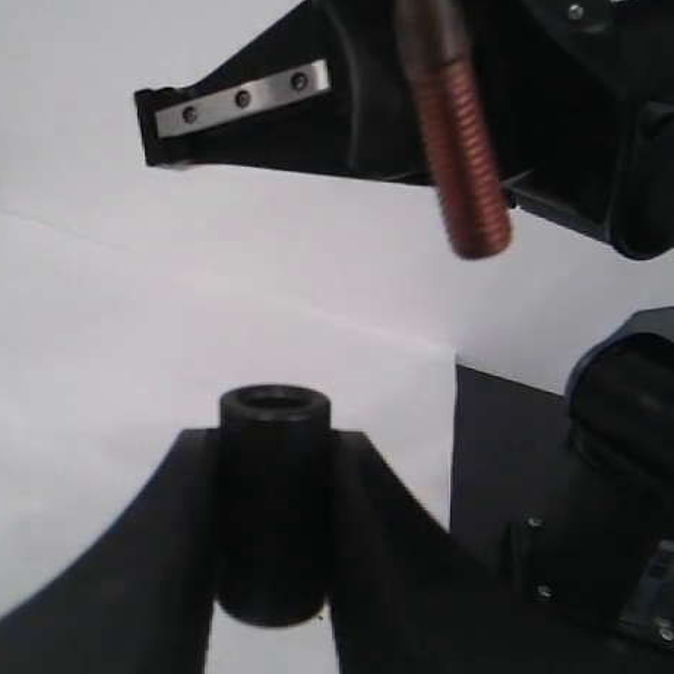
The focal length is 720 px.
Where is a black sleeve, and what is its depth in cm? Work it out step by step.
Position in the image: (272, 506)
Opposite edges: (274, 385), (274, 627)
Size in the image = 627 - 385 = 242 px
Physical size: about 3.5 cm
Distance from the camera = focal length * physical size / size in the image = 720 * 3.5 / 242 = 10.4 cm
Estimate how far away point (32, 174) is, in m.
0.80
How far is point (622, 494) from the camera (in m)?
0.43
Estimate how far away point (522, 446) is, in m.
0.63
